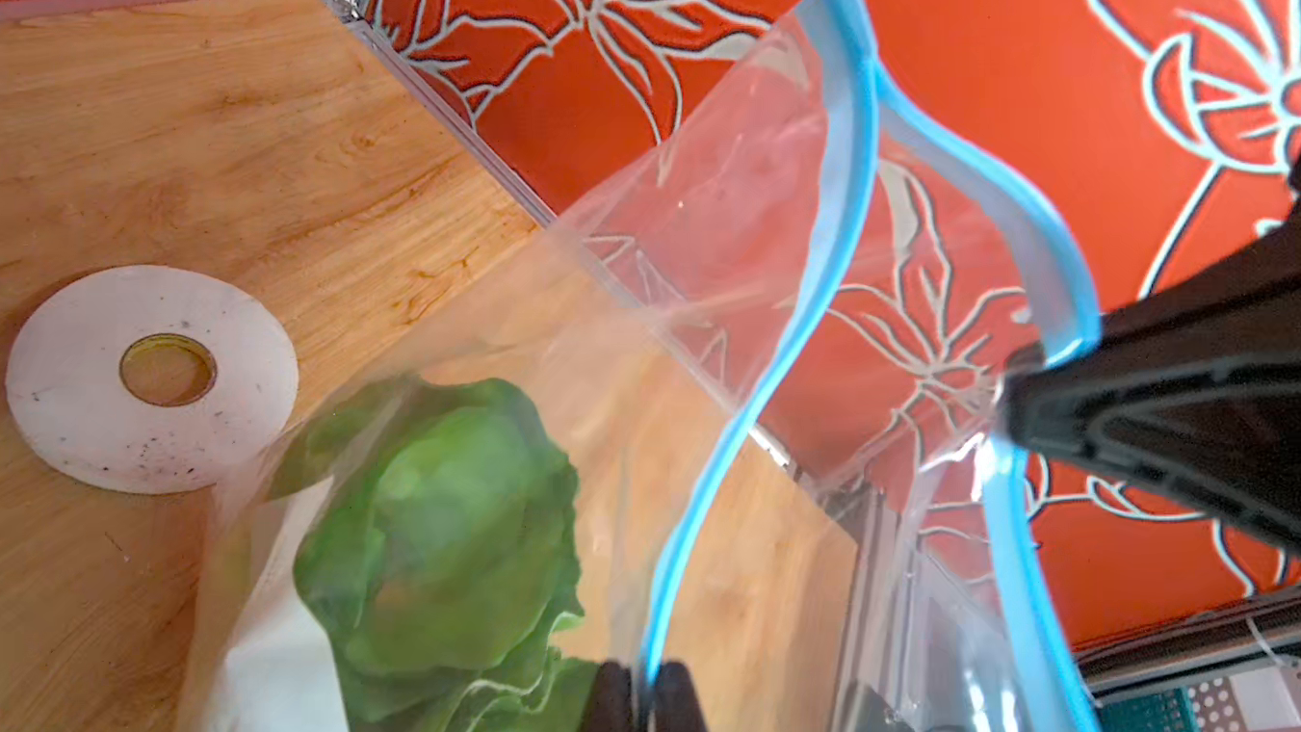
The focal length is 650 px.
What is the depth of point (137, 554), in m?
0.300
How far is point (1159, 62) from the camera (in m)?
0.449
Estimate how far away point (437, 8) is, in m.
0.646
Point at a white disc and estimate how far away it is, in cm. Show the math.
Position in the image: (152, 379)
Edges: (138, 492), (166, 267)
Size in pixels = √((166 − 138)² + (492 − 267)²) = 227 px
Real size ≈ 12.2 cm
Distance from the camera = focal length × real size ÷ size in pixels = 650 × 12.2 ÷ 227 = 34.9 cm
